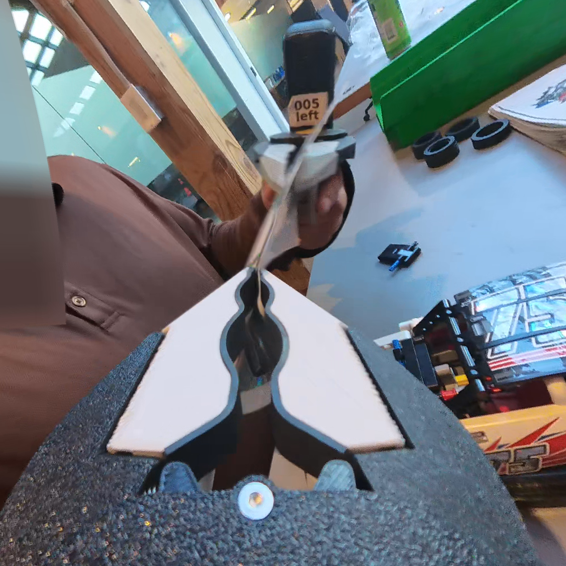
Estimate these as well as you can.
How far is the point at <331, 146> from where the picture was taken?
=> It's about 26.6 centimetres away.
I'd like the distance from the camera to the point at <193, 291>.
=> Depth: 38.5 centimetres.
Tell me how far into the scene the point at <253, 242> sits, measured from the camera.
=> 43.0 centimetres.
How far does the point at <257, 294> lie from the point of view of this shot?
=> 12.9 centimetres or so.
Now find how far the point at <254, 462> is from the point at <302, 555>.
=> The distance is about 31.6 centimetres.
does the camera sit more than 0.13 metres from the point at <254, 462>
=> Yes.
